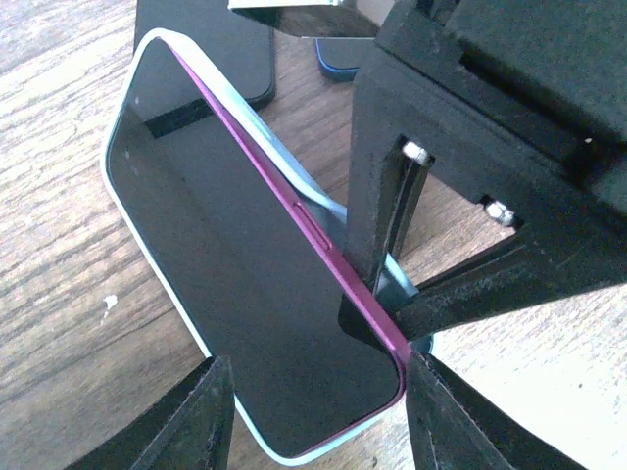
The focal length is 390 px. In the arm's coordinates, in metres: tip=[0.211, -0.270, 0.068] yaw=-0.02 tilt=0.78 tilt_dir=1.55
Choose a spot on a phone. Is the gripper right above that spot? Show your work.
Phone: at (255, 274)
Going straight down, the gripper lands at: (320, 377)
Gap right in the image: about -0.022 m
Gap up in the image: about 0.034 m
Image right, in the arm's axes = (cos(yaw), sin(yaw)) = (cos(-0.02), sin(-0.02)) = (1.000, -0.020)
Image up, in the arm's axes = (-sin(yaw), cos(yaw)) = (0.020, 1.000)
Move = gap right * image right + gap up * image up = -0.022 * (1.000, -0.020) + 0.034 * (0.020, 1.000) = (-0.021, 0.034) m
Goal = tip + move = (0.211, -0.270) + (-0.021, 0.034) = (0.190, -0.236) m
Length of the move = sqrt((-0.021)^2 + 0.034^2) = 0.040 m
Lined up (within 0.02 m)? 0.040 >= 0.02, so no
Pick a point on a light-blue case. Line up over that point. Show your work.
Light-blue case: at (155, 220)
Going straight down, the gripper lands at: (320, 377)
Gap right in the image: about -0.065 m
Gap up in the image: about 0.060 m
Image right, in the arm's axes = (cos(yaw), sin(yaw)) = (cos(-0.02), sin(-0.02)) = (1.000, -0.020)
Image up, in the arm's axes = (-sin(yaw), cos(yaw)) = (0.020, 1.000)
Move = gap right * image right + gap up * image up = -0.065 * (1.000, -0.020) + 0.060 * (0.020, 1.000) = (-0.064, 0.061) m
Goal = tip + move = (0.211, -0.270) + (-0.064, 0.061) = (0.147, -0.209) m
Length of the move = sqrt((-0.064)^2 + 0.061^2) = 0.088 m
Lined up before the move (within 0.02 m)? 0.088 >= 0.02, so no
